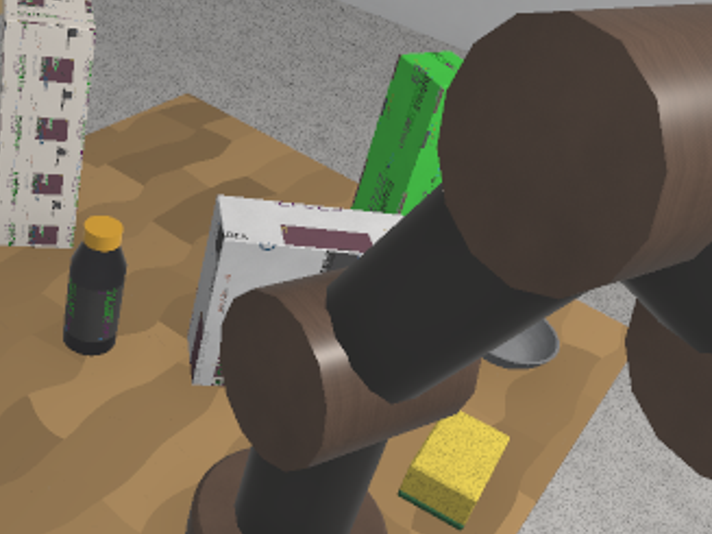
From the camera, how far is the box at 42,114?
Depth: 801 mm.

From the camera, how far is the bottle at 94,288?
Depth: 744 mm.

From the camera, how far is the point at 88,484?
Depth: 678 mm.

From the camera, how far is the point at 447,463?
Depth: 744 mm.

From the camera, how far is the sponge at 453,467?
Depth: 742 mm.

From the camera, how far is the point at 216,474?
Depth: 674 mm.

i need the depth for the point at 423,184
Maybe 969 mm.

